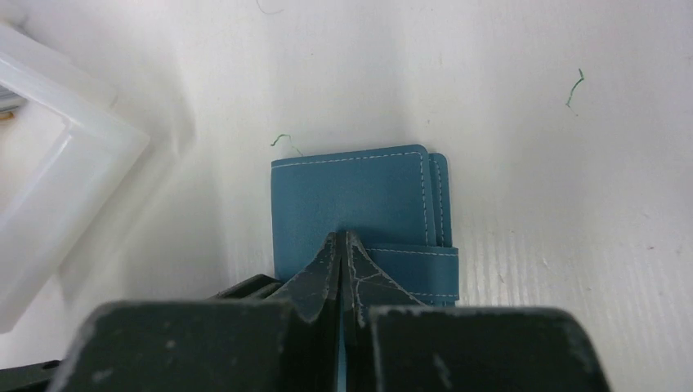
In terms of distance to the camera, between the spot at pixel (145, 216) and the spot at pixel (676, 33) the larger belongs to the spot at pixel (145, 216).
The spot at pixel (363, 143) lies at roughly 159 mm from the camera.
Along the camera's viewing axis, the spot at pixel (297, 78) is 167 mm out.
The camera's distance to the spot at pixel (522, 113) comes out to 147 mm.
